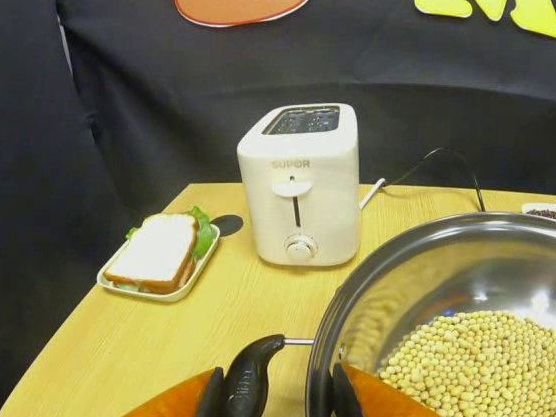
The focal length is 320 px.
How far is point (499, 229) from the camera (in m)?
0.205
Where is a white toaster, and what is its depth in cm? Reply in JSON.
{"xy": [296, 152], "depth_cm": 27.6}
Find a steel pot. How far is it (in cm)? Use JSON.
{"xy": [492, 260], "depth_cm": 21.6}
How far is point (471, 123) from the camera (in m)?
0.507
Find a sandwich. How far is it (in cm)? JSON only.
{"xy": [172, 240], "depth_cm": 35.0}
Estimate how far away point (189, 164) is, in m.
0.640
